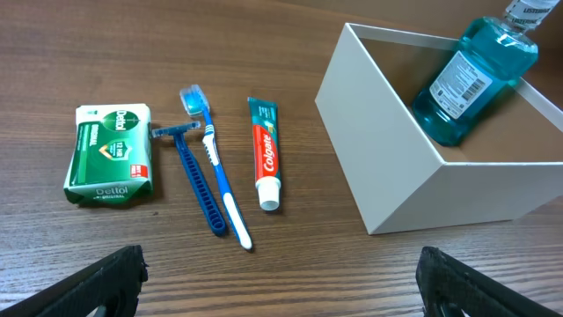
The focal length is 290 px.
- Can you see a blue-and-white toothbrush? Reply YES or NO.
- YES
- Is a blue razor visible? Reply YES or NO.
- YES
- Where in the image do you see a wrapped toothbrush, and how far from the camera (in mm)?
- I can't find the wrapped toothbrush in this picture.
